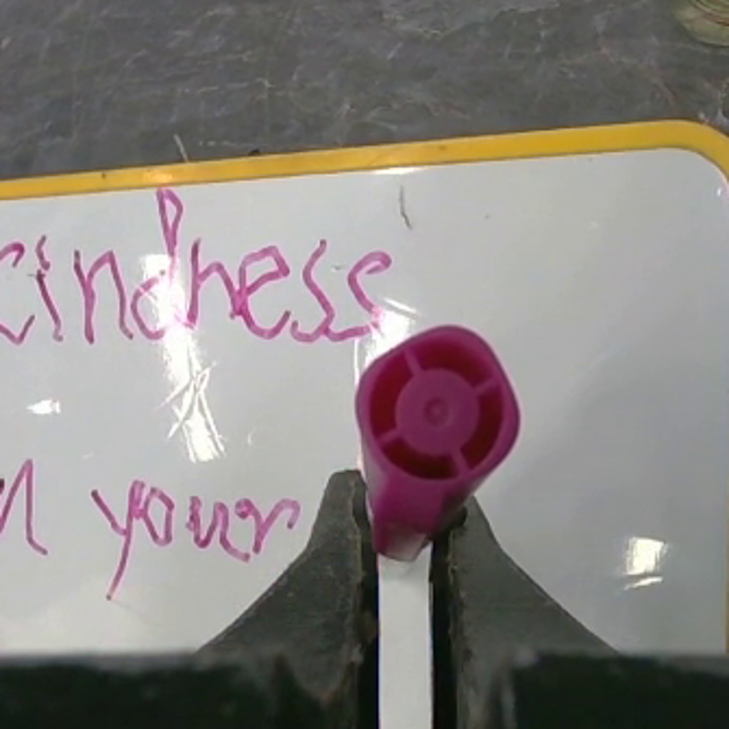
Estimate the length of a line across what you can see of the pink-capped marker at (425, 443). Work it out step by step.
Real span ≈ 1.3 cm
Endpoints: (363, 451), (516, 432)
Span in pixels = √((516 − 363)² + (451 − 432)²) = 154 px
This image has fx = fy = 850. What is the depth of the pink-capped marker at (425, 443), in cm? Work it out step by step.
Depth = focal length × real span / span in pixels = 850 × 1.3 / 154 = 7.2 cm
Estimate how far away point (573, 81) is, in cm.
39.2
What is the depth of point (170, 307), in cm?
24.1
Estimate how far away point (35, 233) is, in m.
0.256
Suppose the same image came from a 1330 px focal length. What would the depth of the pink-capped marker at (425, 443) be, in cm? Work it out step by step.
Depth = focal length × real span / span in pixels = 1330 × 1.3 / 154 = 11.2 cm
